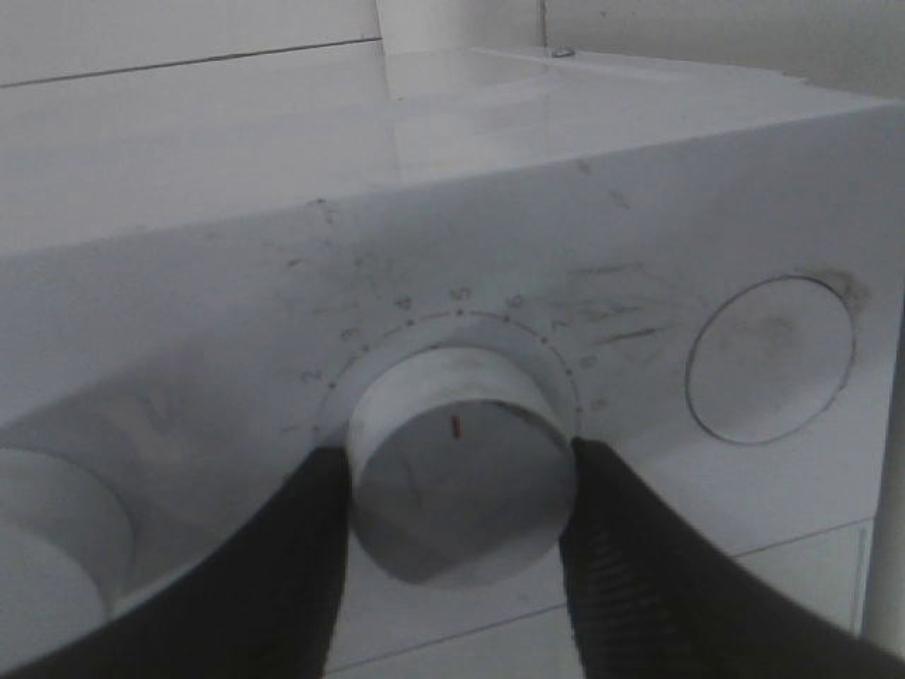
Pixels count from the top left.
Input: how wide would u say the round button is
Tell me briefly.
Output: Approximately 0.035 m.
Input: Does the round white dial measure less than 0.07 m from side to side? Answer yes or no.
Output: Yes.
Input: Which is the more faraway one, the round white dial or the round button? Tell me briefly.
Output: I'd go with the round button.
